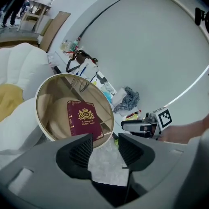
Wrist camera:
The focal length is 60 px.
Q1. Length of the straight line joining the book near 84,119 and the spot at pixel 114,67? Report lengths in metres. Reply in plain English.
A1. The estimated distance from the spot at pixel 114,67 to the book near 84,119 is 0.762 m.

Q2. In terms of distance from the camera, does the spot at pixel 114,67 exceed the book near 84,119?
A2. Yes.

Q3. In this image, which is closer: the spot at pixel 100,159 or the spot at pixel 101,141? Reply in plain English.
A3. The spot at pixel 100,159 and the spot at pixel 101,141 differ in depth, and the closer of them is the spot at pixel 101,141.

